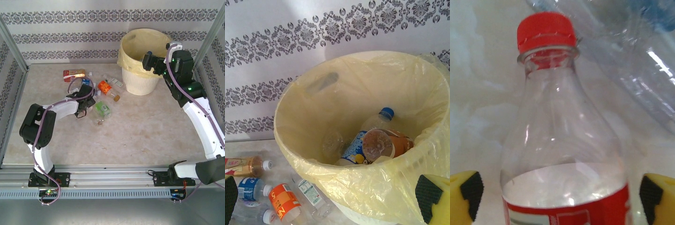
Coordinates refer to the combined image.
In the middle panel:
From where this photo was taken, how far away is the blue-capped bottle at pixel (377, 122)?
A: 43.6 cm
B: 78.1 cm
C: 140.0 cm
A
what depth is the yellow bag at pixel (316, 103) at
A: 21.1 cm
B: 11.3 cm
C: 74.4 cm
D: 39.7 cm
D
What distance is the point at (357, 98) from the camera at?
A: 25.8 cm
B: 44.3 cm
B
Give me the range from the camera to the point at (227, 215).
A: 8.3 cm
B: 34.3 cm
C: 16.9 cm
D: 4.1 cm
A
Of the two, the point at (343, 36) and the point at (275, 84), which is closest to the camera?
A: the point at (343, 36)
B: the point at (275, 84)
A
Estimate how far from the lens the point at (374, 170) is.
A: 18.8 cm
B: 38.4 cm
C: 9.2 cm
A
